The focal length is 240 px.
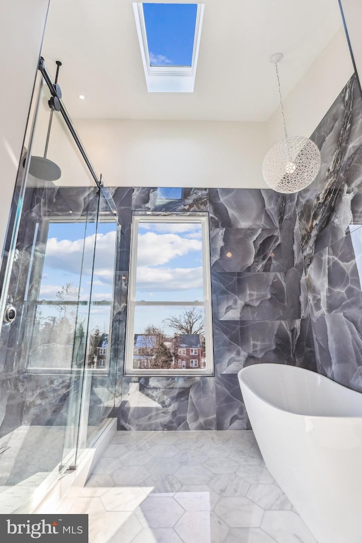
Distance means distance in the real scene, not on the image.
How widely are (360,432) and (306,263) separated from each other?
5.62 ft

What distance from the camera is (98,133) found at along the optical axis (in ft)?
10.3

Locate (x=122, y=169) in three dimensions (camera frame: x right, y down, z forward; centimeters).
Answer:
(-74, -130, 309)

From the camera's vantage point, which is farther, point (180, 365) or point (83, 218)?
point (180, 365)

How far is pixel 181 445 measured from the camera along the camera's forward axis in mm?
2203

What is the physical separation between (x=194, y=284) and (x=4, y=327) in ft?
6.75

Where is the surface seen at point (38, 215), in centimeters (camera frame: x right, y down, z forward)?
(-87, -35, 149)

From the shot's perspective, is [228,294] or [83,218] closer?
[83,218]

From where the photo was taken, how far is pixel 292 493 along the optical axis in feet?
4.40

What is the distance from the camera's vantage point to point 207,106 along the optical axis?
9.78 ft

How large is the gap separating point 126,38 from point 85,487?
3.63 meters

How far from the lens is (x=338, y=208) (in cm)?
198

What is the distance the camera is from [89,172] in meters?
2.22

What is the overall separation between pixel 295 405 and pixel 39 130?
8.82ft

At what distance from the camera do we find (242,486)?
1.61m

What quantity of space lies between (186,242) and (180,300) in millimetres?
716

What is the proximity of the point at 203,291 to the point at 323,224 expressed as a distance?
1.39 m

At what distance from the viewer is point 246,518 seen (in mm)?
1340

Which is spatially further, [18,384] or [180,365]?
[180,365]

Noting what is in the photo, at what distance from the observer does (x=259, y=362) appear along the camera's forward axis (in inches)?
103

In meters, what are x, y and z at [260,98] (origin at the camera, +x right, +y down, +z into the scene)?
(0.94, -2.04, 2.88)

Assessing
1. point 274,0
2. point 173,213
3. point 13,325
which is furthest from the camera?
point 173,213

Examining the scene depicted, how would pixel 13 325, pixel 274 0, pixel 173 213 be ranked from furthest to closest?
pixel 173 213 > pixel 274 0 > pixel 13 325
